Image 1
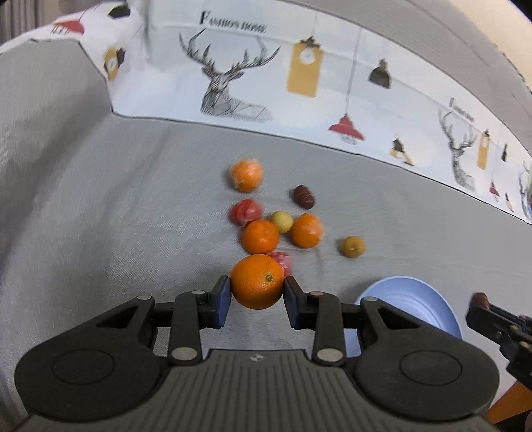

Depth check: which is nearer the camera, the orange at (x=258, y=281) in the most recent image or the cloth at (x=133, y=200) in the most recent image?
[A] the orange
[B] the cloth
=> [A]
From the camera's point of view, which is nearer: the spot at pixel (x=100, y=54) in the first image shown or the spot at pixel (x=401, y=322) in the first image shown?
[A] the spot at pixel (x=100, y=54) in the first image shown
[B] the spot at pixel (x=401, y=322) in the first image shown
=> [B]
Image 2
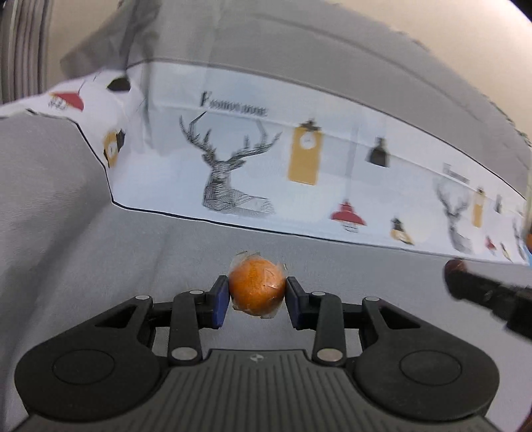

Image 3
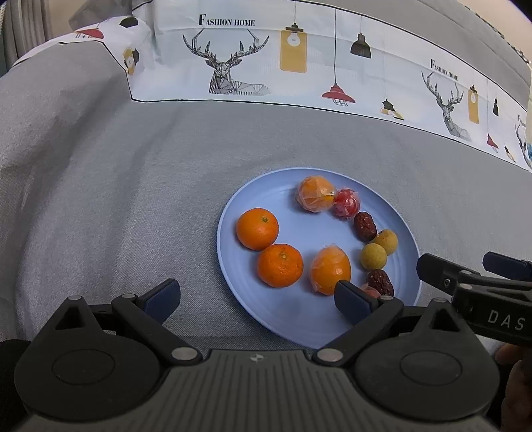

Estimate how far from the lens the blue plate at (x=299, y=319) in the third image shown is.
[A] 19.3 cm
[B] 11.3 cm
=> [A]
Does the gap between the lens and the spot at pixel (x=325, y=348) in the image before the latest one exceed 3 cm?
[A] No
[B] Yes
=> [B]
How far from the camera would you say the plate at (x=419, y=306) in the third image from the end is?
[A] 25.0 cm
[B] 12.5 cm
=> [A]
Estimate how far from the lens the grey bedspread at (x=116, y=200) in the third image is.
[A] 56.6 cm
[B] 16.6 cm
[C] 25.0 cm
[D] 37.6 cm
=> [C]
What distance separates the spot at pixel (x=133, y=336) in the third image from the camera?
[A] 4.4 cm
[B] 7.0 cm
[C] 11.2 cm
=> [B]
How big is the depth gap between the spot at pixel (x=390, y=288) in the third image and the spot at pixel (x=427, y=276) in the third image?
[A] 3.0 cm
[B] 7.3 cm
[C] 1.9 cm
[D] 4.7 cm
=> [D]
